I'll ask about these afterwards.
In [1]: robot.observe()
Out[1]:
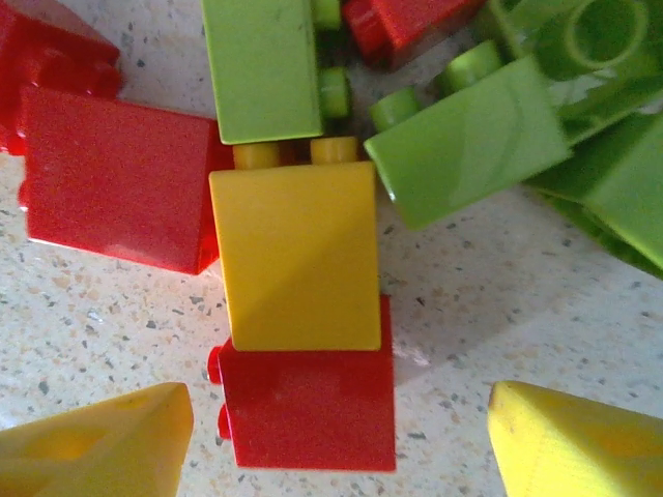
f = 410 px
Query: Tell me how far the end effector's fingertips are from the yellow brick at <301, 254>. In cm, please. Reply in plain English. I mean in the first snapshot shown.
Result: From the end effector fingertips to the yellow brick at <301, 254> it is 3.8cm.
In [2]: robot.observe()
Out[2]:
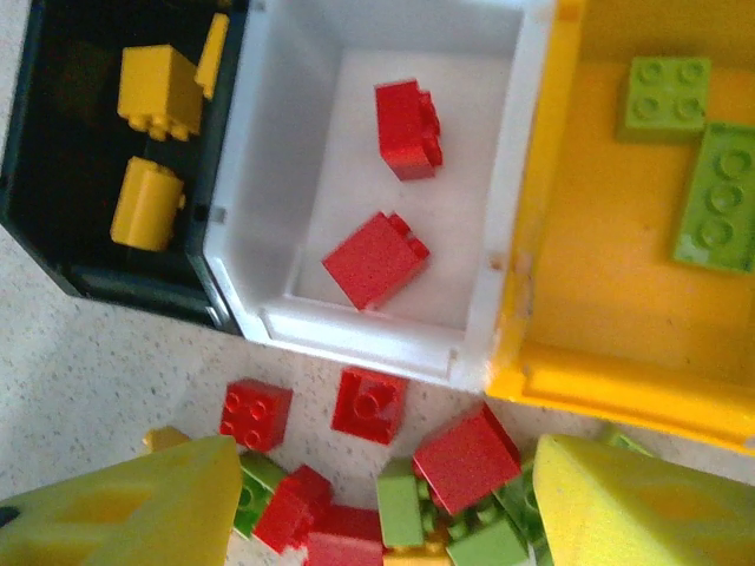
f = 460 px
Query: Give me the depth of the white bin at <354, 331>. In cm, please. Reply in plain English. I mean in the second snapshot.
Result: The range from the camera to the white bin at <354, 331> is 21.0cm.
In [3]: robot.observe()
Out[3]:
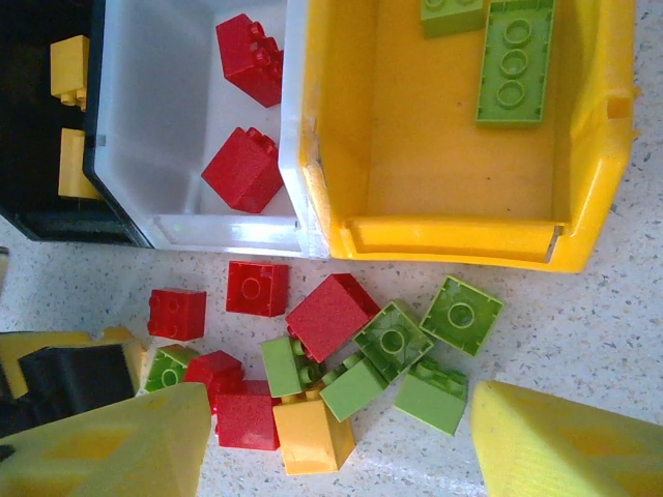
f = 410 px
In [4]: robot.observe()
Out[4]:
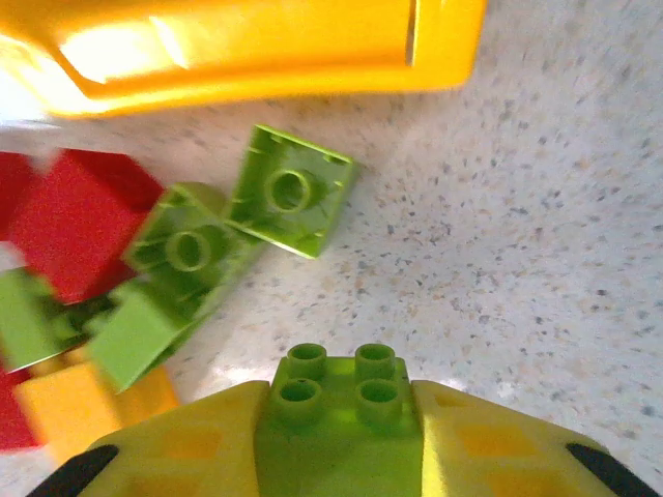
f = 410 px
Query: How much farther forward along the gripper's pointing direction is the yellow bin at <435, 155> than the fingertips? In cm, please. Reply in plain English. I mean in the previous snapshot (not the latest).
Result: The fingertips would come level with the yellow bin at <435, 155> after a forward move of 16.0cm.
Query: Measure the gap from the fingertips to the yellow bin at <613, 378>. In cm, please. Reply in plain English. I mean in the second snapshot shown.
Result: Straight-line range from the fingertips to the yellow bin at <613, 378>: 12.8cm.
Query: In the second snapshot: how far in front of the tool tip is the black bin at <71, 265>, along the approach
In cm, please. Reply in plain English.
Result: In the gripper's forward direction, the gap from the tips to the black bin at <71, 265> measures 16.3cm.
